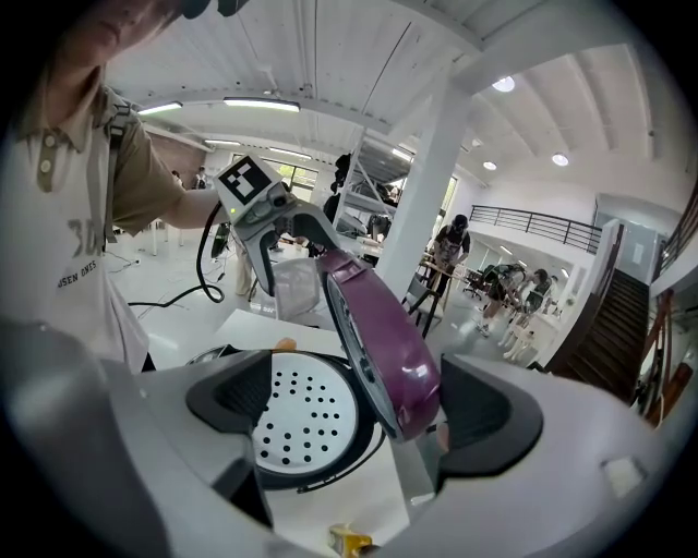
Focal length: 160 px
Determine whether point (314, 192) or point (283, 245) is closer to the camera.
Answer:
point (283, 245)
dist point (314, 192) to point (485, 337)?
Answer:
~6.14m
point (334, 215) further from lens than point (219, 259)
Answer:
no
